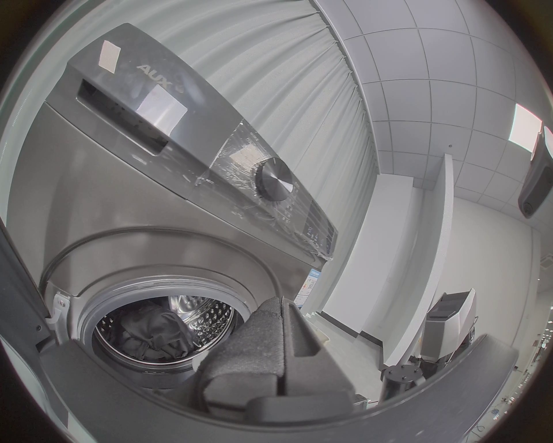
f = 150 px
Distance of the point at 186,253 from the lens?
approx. 16.6 cm
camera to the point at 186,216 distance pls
approx. 14.7 cm
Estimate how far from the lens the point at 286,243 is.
approx. 26.4 cm
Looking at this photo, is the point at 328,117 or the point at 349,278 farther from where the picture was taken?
the point at 349,278
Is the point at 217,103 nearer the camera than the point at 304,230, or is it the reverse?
the point at 217,103
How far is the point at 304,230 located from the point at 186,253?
approx. 20.3 cm
